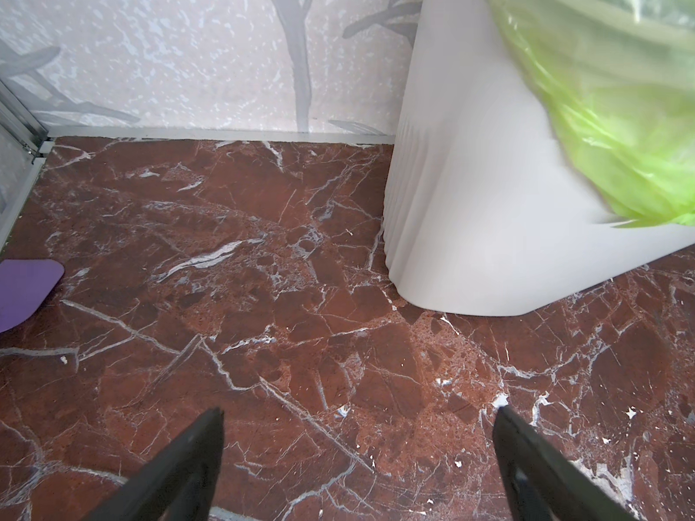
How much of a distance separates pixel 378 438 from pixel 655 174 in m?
0.283

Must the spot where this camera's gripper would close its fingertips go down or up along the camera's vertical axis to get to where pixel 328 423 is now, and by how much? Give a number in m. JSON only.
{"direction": "down", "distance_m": 0.101}

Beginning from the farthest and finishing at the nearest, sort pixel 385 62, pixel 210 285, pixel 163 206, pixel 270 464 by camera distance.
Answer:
pixel 385 62 → pixel 163 206 → pixel 210 285 → pixel 270 464

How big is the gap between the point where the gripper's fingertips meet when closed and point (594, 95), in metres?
0.133

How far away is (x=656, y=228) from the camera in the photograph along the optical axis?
0.154 metres

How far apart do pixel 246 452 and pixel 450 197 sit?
277mm

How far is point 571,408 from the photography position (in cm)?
32.0

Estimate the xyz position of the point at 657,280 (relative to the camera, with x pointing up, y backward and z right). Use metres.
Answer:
(-0.027, -0.407, 0.450)

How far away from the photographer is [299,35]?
377mm

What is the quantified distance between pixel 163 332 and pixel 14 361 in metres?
0.132

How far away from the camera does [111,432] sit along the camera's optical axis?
0.278 m

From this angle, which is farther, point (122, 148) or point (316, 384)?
point (122, 148)

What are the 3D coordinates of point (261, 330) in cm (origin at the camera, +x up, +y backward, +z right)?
(-7.2, -32.9, -9.5)

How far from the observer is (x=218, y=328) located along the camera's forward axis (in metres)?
0.326

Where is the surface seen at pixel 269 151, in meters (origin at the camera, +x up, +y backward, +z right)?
(0.154, -0.445, -0.116)

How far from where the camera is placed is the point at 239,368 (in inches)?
12.20

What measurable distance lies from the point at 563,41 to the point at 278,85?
16.40 inches

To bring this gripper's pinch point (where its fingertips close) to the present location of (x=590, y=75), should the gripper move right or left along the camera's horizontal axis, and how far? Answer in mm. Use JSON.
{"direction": "right", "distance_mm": 78}

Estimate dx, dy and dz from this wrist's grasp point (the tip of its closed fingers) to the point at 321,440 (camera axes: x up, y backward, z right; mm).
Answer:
(-114, -194, -28)

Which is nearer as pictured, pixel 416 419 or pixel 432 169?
pixel 432 169

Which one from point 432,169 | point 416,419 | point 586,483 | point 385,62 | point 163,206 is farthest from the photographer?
point 385,62

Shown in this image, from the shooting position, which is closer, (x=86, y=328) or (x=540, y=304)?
(x=540, y=304)

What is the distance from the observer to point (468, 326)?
1.153ft

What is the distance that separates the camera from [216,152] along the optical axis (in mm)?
434

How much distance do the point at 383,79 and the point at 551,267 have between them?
1.156 feet

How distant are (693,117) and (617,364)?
37.6cm

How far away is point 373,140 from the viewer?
18.84 inches
